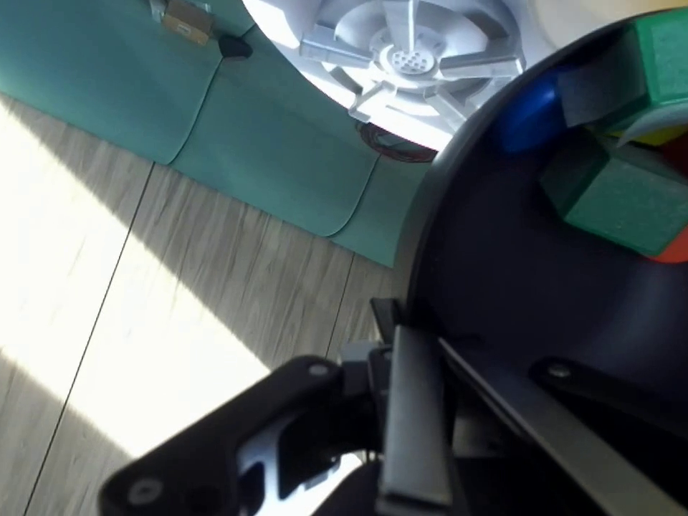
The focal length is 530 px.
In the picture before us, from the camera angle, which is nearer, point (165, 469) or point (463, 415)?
point (165, 469)

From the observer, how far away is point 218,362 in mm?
1898

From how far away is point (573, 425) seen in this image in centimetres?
9.7

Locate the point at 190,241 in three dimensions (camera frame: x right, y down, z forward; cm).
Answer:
(-54.8, -5.7, 183.6)

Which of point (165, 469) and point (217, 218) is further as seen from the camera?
point (217, 218)

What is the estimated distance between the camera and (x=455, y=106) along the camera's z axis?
0.367m

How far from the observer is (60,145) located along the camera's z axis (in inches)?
64.01

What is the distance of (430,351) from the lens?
0.425 feet

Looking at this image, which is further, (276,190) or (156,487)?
(276,190)

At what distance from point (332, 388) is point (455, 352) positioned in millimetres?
35

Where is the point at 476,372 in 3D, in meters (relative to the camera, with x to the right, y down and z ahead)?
(0.030, 0.026, 0.121)

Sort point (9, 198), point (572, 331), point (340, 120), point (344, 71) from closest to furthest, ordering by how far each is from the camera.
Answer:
1. point (572, 331)
2. point (344, 71)
3. point (9, 198)
4. point (340, 120)

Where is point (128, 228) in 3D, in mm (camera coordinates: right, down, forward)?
(-730, -99, 1735)

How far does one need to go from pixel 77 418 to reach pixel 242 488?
187.5cm

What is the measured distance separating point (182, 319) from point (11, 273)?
1.824 feet

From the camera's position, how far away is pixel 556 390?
119 millimetres

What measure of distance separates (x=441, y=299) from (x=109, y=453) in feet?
6.097

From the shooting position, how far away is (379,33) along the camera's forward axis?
1.082 feet

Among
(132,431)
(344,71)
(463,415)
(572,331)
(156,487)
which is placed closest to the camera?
(156,487)

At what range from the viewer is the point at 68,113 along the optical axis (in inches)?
62.10

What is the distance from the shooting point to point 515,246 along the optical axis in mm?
204

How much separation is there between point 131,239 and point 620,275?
68.34 inches

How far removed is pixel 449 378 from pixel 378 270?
2.084 meters
